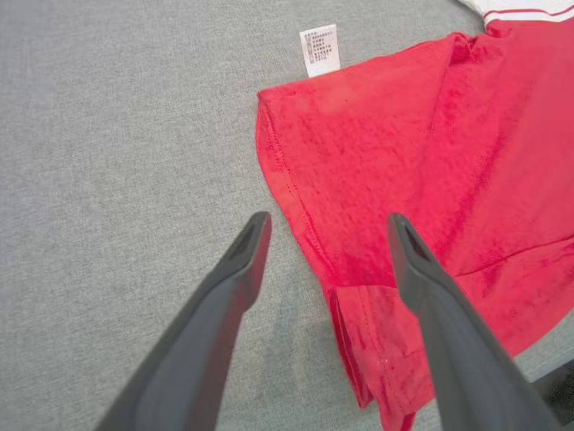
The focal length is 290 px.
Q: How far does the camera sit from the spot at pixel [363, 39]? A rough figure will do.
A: around 0.25 m
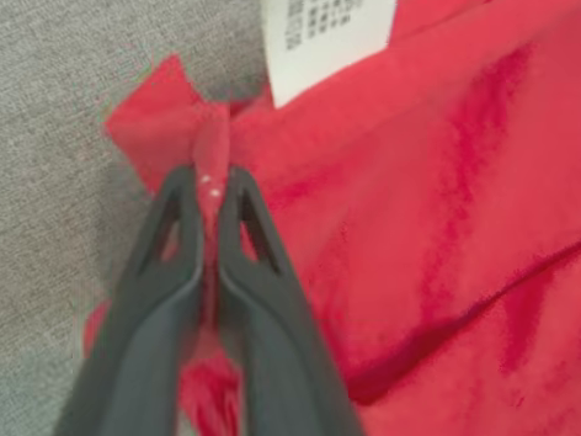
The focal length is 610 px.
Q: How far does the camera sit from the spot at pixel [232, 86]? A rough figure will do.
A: around 0.19 m
